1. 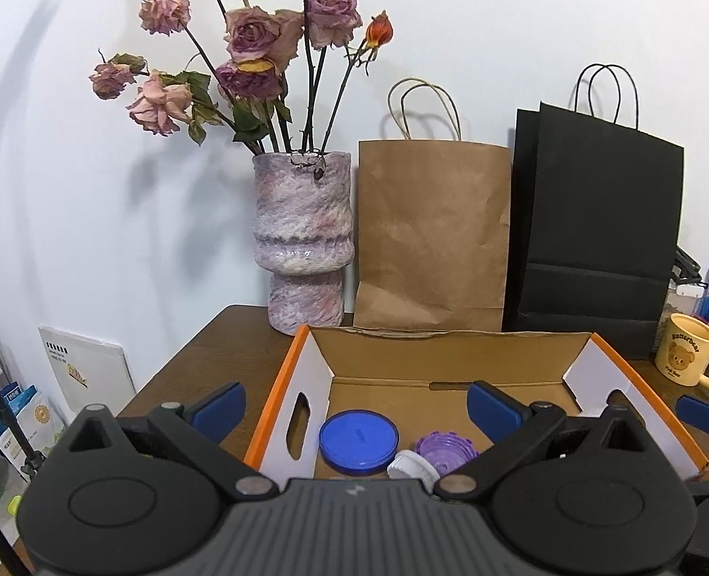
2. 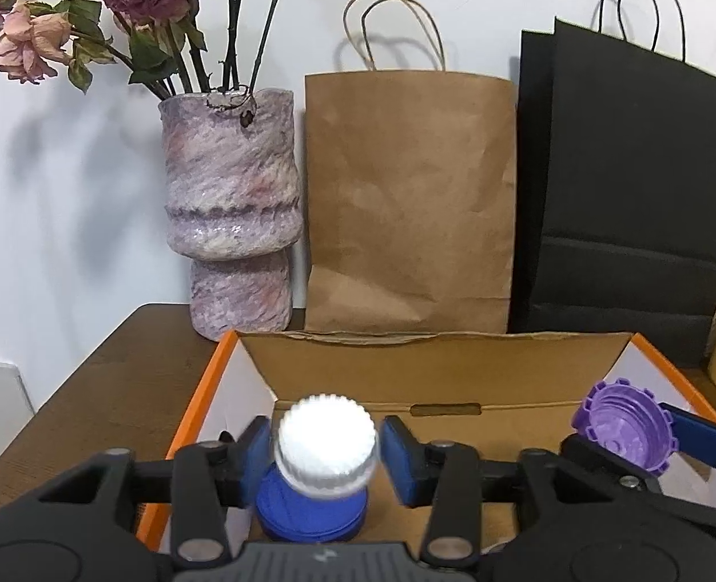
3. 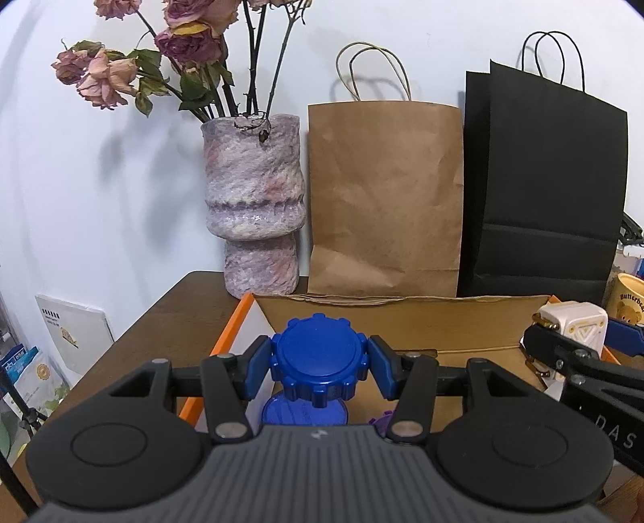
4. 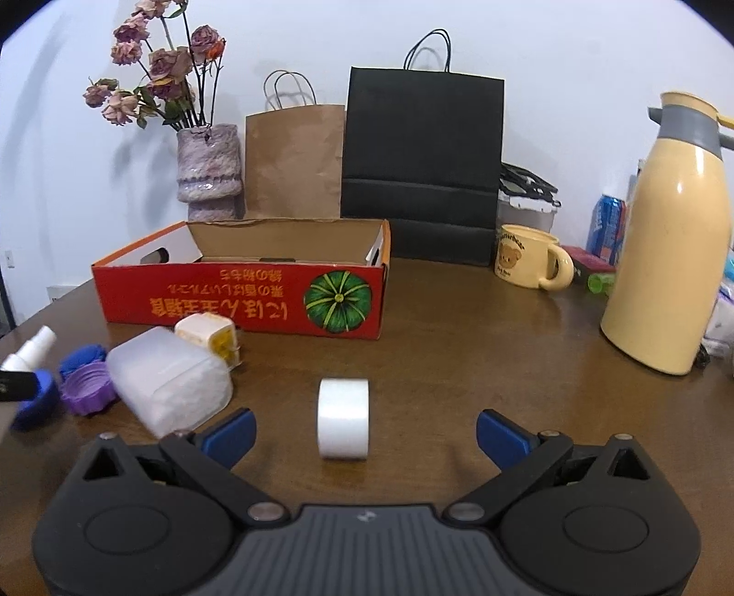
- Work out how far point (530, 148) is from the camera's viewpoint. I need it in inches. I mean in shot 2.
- Somewhere near 14.4 inches.
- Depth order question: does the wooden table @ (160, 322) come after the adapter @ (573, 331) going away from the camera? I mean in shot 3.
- Yes.
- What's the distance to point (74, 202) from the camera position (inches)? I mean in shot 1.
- That's 22.5 inches.
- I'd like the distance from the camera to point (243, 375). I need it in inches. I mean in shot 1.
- Somewhere near 14.8 inches.
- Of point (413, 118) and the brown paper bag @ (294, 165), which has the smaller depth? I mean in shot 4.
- Closer: point (413, 118)
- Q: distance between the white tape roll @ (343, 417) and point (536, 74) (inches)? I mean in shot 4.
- Roughly 27.3 inches.
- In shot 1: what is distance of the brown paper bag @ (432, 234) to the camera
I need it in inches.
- Depth: 17.1 inches.
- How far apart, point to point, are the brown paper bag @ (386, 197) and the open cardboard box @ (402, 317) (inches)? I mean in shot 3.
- approx 6.2 inches
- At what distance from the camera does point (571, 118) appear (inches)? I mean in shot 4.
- Approximately 19.0 inches.
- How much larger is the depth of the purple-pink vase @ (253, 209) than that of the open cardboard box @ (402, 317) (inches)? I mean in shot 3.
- I'd say 2.1 inches.
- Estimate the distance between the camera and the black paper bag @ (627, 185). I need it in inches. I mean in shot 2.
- Depth: 12.9 inches.
